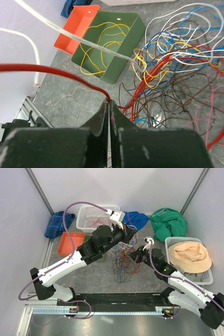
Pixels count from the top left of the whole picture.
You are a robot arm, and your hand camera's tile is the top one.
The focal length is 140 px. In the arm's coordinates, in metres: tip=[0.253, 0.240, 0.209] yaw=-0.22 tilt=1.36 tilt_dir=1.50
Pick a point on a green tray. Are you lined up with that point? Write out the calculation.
Green tray: pixel (127, 49)
Going straight down, the gripper lands at: (162, 125)
Gap right in the picture ≈ -0.048 m
Gap up in the picture ≈ 0.202 m
Picture right, in the arm's axes = (cos(yaw), sin(yaw)) = (cos(-0.22), sin(-0.22)) = (0.976, -0.218)
Picture up, in the arm's axes = (-sin(yaw), cos(yaw)) = (0.218, 0.976)
Move = gap right · picture right + gap up · picture up = -0.048 · (0.976, -0.218) + 0.202 · (0.218, 0.976) = (-0.003, 0.208) m
Target = tip + move = (0.253, 0.240) + (-0.003, 0.208) = (0.250, 0.448) m
Distance to move = √((-0.003)² + 0.208²) = 0.208 m
Lined up (within 0.02 m)? 0.208 ≥ 0.02, so no
